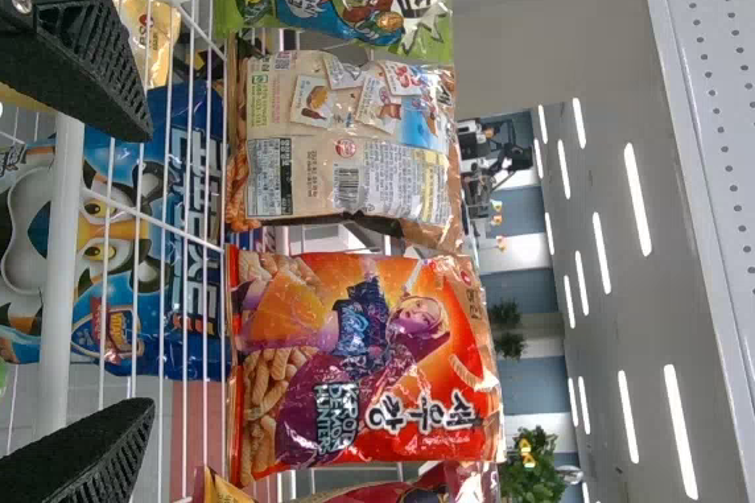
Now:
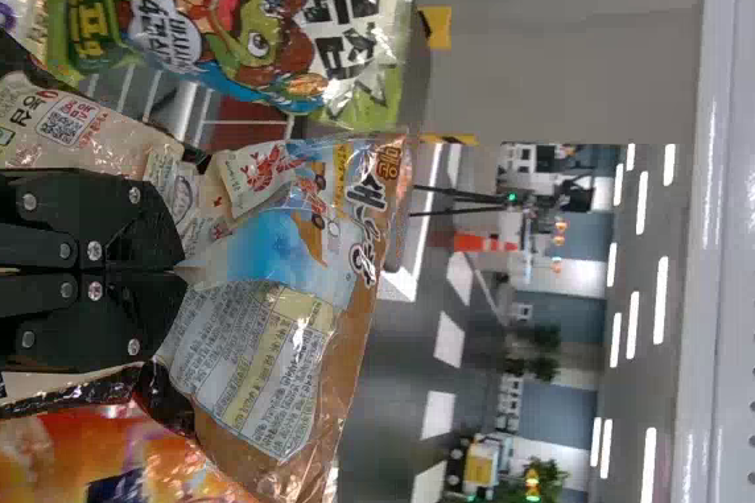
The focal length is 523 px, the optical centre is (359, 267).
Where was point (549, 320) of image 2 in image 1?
[504, 298]
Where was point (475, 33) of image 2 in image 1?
hidden
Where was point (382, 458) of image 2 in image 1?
hidden
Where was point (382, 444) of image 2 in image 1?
hidden
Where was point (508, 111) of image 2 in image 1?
hidden
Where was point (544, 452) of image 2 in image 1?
[529, 422]
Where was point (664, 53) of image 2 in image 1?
[566, 18]
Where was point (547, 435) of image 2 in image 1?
[528, 407]
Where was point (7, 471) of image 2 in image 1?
[296, 285]
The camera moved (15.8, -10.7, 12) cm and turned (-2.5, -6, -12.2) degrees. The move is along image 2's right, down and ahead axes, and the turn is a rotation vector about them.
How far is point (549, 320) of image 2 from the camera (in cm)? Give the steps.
In image 1: (504, 298)
Lens distortion: small
With the camera's turn undone = (504, 298) rotated by (2.5, 6, 12.2) degrees = (556, 313)
Parallax in x = 556 - 549 = 7 px, too small to triangulate
Depth by eye ≈ 789.5 cm
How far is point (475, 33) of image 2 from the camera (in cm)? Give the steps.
In image 1: hidden, so can't triangulate
Depth by eye ≈ 164.9 cm
